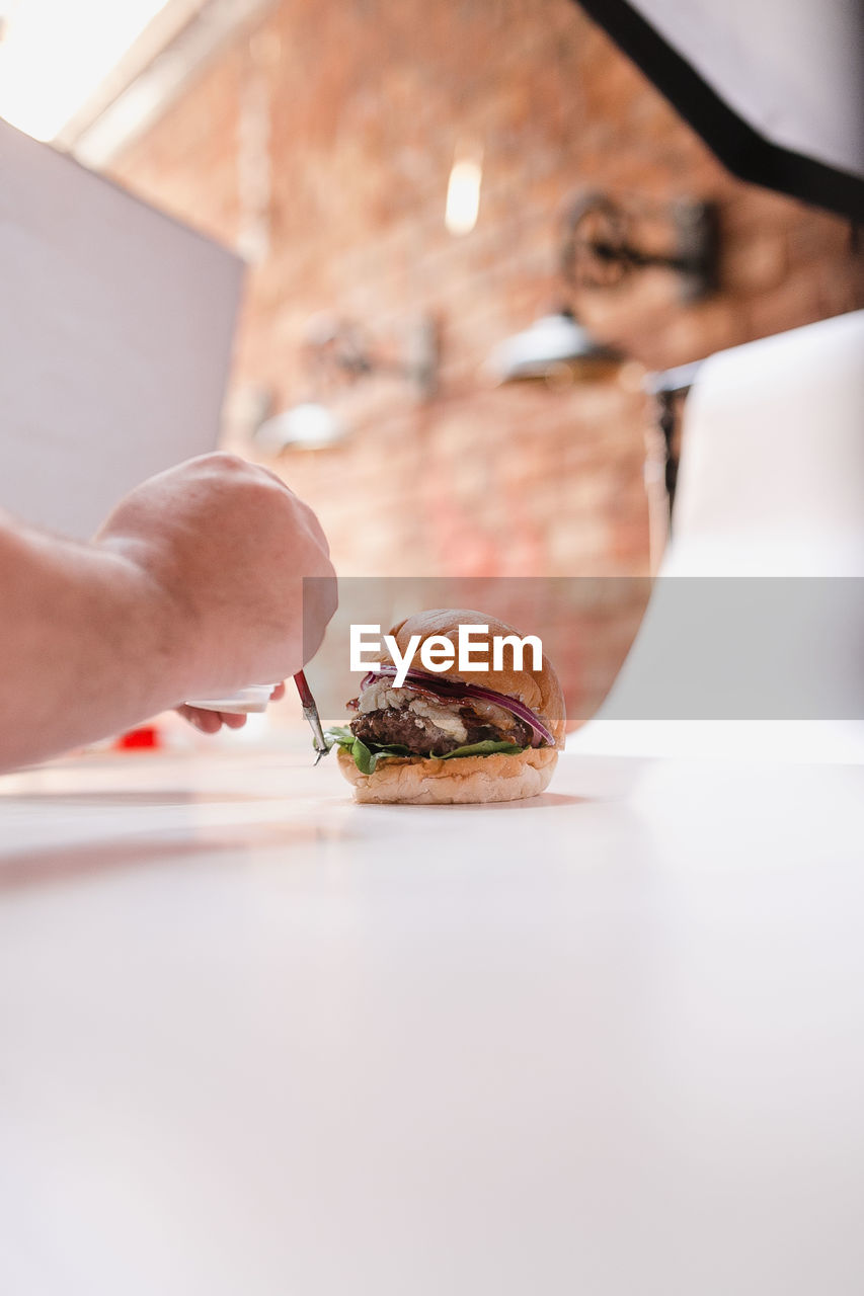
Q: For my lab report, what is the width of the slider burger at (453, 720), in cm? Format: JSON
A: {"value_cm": 9.4}
